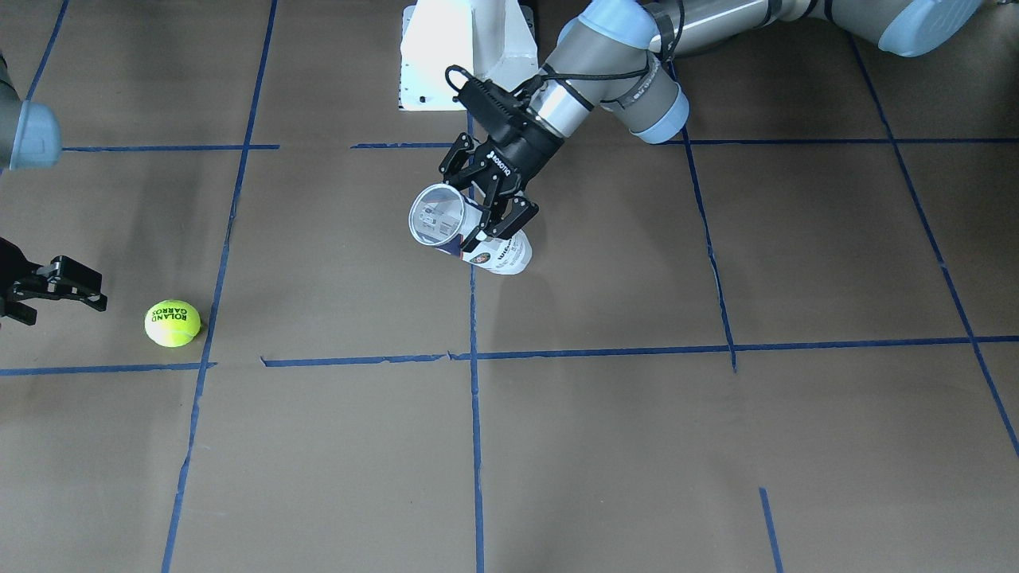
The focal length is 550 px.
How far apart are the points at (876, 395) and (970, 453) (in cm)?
14.6
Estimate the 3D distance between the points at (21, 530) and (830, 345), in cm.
117.0
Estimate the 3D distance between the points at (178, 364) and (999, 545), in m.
1.19
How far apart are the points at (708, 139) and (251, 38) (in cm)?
90.0
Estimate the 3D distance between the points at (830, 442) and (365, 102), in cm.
96.2
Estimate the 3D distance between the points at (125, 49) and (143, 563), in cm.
92.7
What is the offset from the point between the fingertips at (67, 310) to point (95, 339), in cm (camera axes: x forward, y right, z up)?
10.2, -4.1, -4.6
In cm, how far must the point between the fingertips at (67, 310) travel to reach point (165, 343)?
12.1
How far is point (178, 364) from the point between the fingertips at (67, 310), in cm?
15.3
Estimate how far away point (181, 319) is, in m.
0.78
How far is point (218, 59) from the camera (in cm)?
105.5
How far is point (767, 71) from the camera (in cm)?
111.5
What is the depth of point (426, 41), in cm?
103.8
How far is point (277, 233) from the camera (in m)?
0.91
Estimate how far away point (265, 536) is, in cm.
72.2
